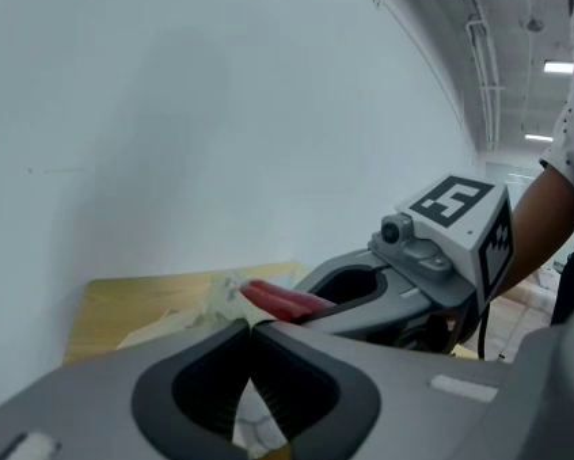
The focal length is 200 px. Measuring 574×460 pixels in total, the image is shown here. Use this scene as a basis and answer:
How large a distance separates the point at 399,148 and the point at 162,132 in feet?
3.610

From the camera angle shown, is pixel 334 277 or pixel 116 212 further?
pixel 116 212

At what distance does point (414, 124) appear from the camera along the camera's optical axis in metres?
1.091

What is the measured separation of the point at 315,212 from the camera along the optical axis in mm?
700

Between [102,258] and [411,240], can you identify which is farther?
[102,258]

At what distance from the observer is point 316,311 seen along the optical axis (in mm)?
142

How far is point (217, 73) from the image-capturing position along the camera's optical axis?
0.394m

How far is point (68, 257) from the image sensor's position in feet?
0.938

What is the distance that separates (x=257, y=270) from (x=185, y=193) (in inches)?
11.65

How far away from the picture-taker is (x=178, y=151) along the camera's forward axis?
1.284ft

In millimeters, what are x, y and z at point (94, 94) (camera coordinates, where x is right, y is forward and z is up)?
(-372, 244, 274)

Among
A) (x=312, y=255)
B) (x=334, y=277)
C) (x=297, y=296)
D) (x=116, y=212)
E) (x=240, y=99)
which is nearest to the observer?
(x=297, y=296)

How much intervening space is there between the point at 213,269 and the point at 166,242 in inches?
5.95

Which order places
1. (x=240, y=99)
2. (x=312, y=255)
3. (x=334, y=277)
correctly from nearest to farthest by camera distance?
1. (x=334, y=277)
2. (x=240, y=99)
3. (x=312, y=255)

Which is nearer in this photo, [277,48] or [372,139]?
[277,48]

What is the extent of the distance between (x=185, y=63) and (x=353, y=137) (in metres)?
0.621

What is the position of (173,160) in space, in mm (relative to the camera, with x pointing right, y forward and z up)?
(-248, 390, 154)

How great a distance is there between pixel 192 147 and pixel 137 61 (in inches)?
9.14

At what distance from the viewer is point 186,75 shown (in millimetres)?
352

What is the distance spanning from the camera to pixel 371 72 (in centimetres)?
74.4

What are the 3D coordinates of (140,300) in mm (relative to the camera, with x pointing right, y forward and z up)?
(-285, 332, -147)

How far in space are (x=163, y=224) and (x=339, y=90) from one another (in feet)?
2.370

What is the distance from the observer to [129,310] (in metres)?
0.298
